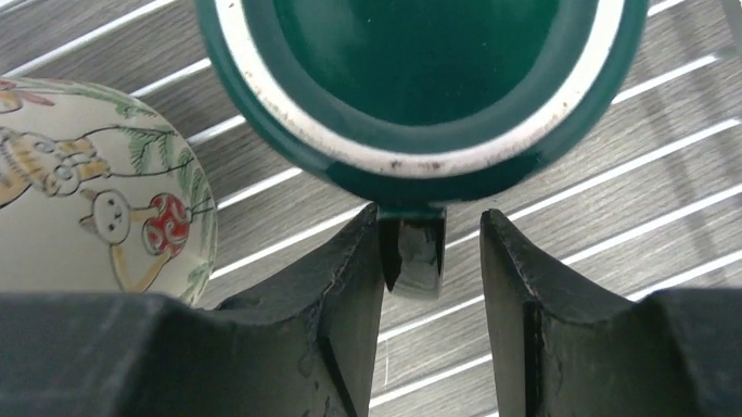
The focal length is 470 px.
Is the dish rack near (627, 197) closer to the camera than the cream floral mug near (103, 207)? Answer closer if so, farther if not. Answer: Farther
The dish rack near (627, 197) stays put; to reach it, must the dark green mug near (422, 21) move farther from the camera or closer to it? Answer: Farther
Does the dark green mug near (422, 21) need to move down or up in the image so that it reaches the dish rack near (627, 197)? Answer: Down
To bring the dish rack near (627, 197) to the dark green mug near (422, 21), is the motion to the right or to the left in the image? Answer: Left
To get to the cream floral mug near (103, 207), what vertical direction in the photo does the dark green mug near (422, 21) need to move in? Answer: Down
Should the robot move its gripper left or right to line up with the cream floral mug near (103, 207)? Answer: Left
